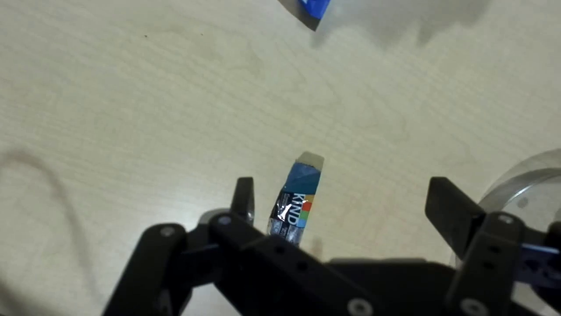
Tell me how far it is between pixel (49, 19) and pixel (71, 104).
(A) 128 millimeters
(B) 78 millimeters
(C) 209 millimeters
(B)
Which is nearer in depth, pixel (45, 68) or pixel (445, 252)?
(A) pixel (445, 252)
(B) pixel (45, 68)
(B)
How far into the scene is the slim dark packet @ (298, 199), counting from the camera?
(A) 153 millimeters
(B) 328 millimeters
(B)
